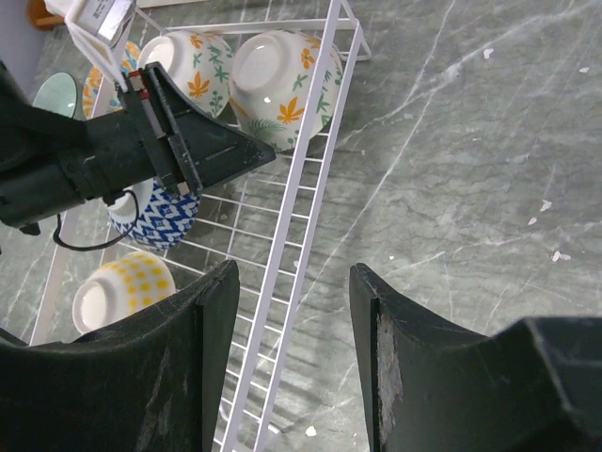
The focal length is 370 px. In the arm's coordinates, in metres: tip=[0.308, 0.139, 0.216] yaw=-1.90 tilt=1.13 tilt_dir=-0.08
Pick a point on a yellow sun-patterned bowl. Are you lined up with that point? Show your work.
Yellow sun-patterned bowl: pixel (134, 282)
Where the gripper would land if lowered straight down: (408, 280)
Offset right in the image ≈ -0.249 m
Offset up in the image ≈ -0.002 m
Image right, in the arm's axes = (cos(yaw), sin(yaw)) = (cos(-1.90), sin(-1.90)) = (-0.323, -0.946)
Image up, in the arm's axes = (-sin(yaw), cos(yaw)) = (0.946, -0.323)
Move = offset right · image right + offset up · image up = -0.249 · (-0.323, -0.946) + (-0.002) · (0.946, -0.323) = (0.079, 0.236) m
Goal = tip + move = (0.308, 0.139) + (0.079, 0.236) = (0.387, 0.375) m
Length of the move = √(0.079² + 0.236²) = 0.249 m
Lined up (within 0.02 m)? 0.249 ≥ 0.02, so no
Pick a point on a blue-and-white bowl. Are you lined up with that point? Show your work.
Blue-and-white bowl: pixel (166, 220)
Where the gripper would land if lowered straight down: (408, 280)
Offset right in the image ≈ -0.220 m
Offset up in the image ≈ 0.058 m
Image right, in the arm's axes = (cos(yaw), sin(yaw)) = (cos(-1.90), sin(-1.90)) = (-0.323, -0.946)
Image up, in the arm's axes = (-sin(yaw), cos(yaw)) = (0.946, -0.323)
Move = offset right · image right + offset up · image up = -0.220 · (-0.323, -0.946) + 0.058 · (0.946, -0.323) = (0.126, 0.189) m
Goal = tip + move = (0.308, 0.139) + (0.126, 0.189) = (0.434, 0.328) m
Length of the move = √(0.126² + 0.189²) = 0.227 m
Lined up (within 0.02 m)? 0.227 ≥ 0.02, so no
